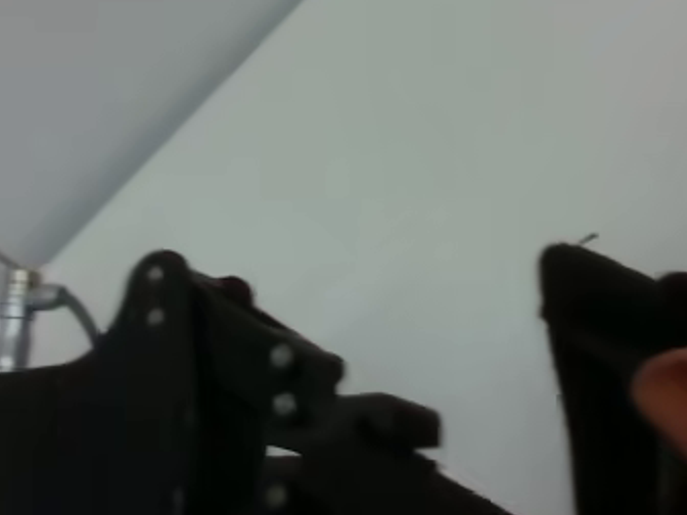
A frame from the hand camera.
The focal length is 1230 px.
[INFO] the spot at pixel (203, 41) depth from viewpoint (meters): 0.750
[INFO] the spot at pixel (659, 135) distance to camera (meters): 0.508
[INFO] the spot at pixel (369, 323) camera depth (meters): 0.546
